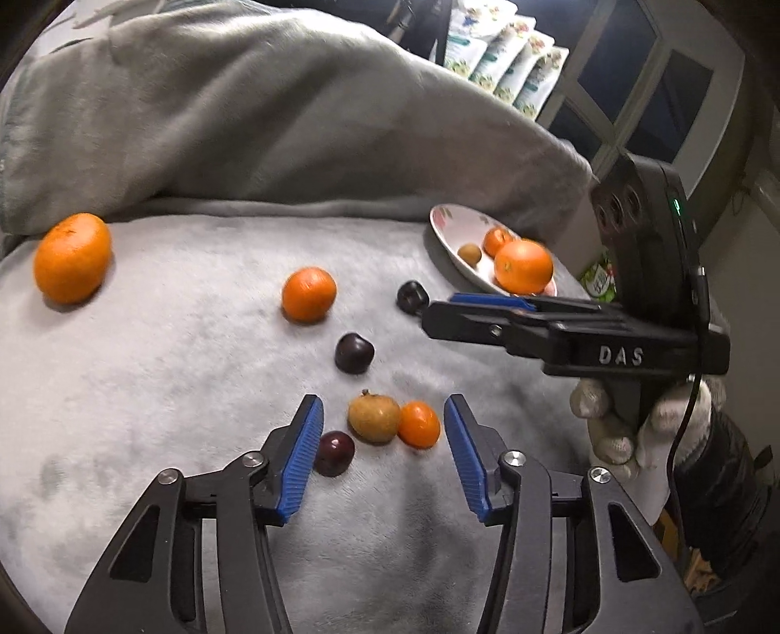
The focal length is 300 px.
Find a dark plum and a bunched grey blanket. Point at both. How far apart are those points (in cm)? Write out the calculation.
Dark plum: at (354, 353), depth ≈ 18.1 cm
Bunched grey blanket: at (243, 112), depth ≈ 18.2 cm
Offset across the image ≈ 21.6 cm
Depth offset = 18.2 − 18.1 = 0.1 cm
Distance = √(offset across the image² + depth offset²) = √(21.6² + 0.1²) = 21.6 cm
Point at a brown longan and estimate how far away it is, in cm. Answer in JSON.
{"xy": [374, 418], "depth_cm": 14.9}
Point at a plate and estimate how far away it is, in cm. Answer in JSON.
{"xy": [456, 228], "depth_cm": 35.7}
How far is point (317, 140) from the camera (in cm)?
23.9
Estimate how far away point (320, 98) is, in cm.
21.0
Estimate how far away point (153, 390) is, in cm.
12.9
